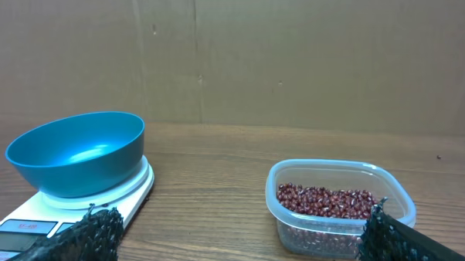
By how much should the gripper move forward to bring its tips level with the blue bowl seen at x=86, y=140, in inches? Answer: 11.8in
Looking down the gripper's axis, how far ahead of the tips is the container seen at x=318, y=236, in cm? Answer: 12.0cm
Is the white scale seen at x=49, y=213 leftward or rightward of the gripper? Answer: left
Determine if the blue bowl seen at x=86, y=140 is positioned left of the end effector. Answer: yes
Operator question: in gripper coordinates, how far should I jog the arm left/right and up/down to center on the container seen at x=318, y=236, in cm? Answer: right by 7.6cm, then down by 13.7cm
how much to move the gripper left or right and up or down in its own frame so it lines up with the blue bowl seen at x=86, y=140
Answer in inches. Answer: left by 10.5in, then down by 4.5in
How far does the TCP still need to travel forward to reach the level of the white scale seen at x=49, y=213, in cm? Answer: 17.4cm
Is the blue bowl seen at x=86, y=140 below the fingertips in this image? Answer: no
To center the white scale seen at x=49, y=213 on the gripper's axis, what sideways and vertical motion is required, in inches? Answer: left by 10.0in, then down by 6.2in
